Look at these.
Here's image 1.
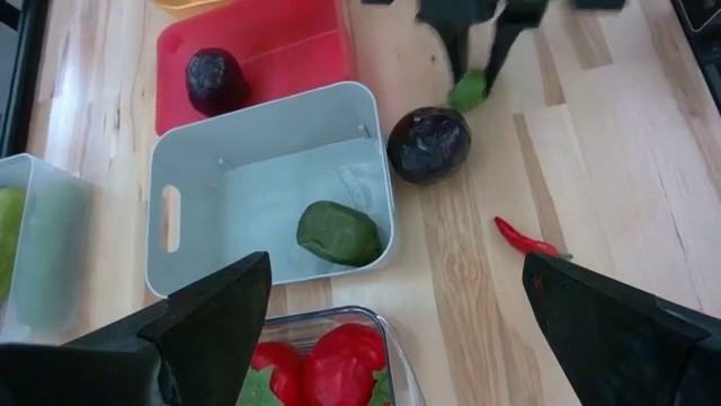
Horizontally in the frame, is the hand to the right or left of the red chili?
left

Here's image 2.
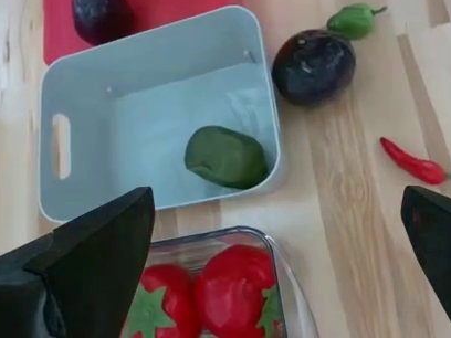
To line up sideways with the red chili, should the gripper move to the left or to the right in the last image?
right

